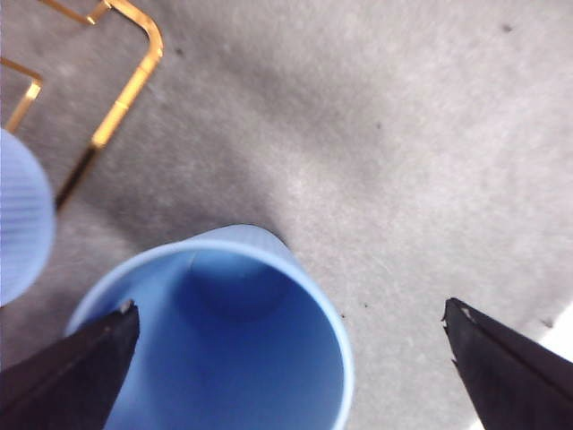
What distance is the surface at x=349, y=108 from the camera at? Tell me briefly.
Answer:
The depth is 21.4 centimetres.
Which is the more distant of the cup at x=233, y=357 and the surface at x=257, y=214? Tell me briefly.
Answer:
The surface at x=257, y=214 is further away.
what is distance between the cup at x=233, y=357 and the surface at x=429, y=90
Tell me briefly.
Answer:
Roughly 16.7 centimetres.
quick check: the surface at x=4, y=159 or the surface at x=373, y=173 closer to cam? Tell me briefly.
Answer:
The surface at x=4, y=159 is closest.
